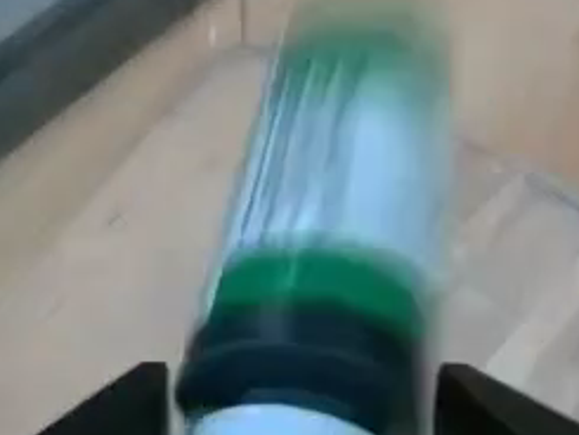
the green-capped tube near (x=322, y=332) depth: 95 millimeters
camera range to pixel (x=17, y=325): 208 millimeters
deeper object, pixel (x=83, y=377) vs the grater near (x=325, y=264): not in this picture
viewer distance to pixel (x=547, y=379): 210 millimeters
